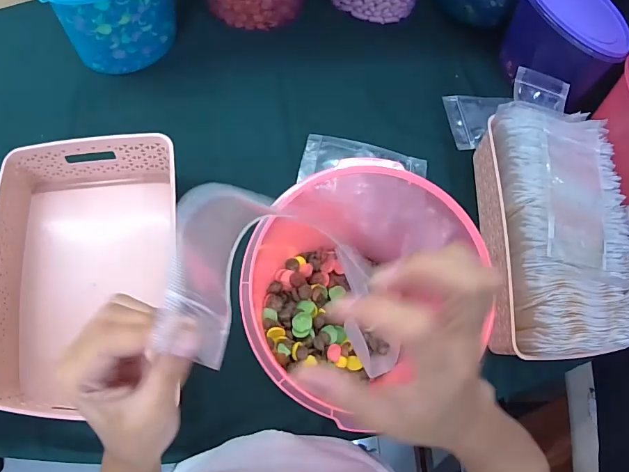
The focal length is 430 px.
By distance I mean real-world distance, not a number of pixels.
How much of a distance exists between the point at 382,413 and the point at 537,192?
390 mm

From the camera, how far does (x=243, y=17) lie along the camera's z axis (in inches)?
23.61

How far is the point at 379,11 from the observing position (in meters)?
0.638

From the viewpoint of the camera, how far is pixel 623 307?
44.3 cm

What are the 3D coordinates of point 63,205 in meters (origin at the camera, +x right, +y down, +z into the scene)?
(-0.327, -0.036, 0.490)

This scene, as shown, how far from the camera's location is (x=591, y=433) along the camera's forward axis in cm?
77.1

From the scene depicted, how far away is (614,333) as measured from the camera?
0.430 m

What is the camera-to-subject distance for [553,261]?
44.0 cm

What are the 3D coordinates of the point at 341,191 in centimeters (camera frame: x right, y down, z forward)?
(3.5, -5.6, 53.7)

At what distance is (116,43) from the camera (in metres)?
0.507

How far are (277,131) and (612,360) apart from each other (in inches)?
33.74

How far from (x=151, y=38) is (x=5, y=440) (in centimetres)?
59.3

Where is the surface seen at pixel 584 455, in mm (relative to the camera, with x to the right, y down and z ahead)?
(673, 527, 776)

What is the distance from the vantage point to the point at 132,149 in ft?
1.552

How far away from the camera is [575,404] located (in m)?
0.820
